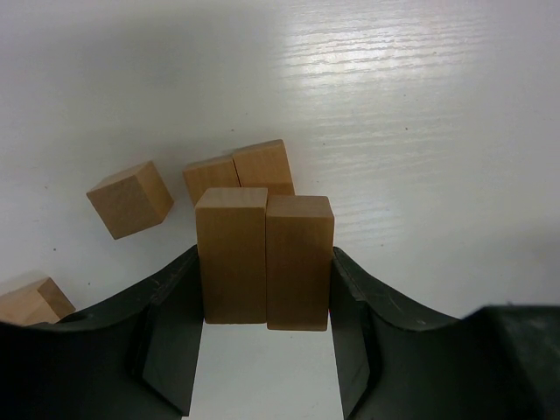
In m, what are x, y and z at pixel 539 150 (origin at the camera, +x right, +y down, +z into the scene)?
(0.137, -0.032, 0.181)

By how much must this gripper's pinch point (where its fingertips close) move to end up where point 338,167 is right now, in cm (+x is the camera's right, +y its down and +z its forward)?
(3.5, -4.1, 2.8)

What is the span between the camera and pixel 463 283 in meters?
0.211

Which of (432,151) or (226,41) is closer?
(226,41)

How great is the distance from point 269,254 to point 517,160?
0.488 feet

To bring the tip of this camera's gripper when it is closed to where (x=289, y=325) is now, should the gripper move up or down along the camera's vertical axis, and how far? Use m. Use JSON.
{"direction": "down", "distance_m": 0.029}

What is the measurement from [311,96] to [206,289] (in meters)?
0.100

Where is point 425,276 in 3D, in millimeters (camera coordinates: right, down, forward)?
(86, 40, 207)

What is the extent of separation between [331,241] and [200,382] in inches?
6.35

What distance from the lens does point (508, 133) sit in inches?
6.95

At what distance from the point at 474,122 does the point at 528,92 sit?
29mm

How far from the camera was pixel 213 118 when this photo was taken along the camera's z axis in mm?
163

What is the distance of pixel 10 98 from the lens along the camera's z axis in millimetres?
153

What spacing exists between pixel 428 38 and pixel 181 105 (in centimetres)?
11.8

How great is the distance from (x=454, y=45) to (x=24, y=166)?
0.699 feet

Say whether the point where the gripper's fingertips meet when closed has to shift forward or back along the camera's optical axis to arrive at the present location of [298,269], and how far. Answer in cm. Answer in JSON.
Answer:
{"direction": "back", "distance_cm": 1.9}

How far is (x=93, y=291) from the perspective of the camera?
7.64 inches

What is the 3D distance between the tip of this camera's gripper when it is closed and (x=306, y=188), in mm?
47

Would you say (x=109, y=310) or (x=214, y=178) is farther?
(x=214, y=178)

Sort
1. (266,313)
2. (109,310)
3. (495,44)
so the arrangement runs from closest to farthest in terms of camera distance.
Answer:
(109,310) → (266,313) → (495,44)

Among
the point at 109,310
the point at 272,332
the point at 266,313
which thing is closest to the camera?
the point at 109,310

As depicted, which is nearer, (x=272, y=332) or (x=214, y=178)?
(x=214, y=178)

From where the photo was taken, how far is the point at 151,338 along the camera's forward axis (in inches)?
3.14

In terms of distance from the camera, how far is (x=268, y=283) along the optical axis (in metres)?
0.132

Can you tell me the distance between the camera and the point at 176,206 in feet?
0.585

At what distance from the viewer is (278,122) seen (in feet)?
0.545

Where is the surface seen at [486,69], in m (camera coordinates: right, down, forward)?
(0.098, -0.068, 0.164)
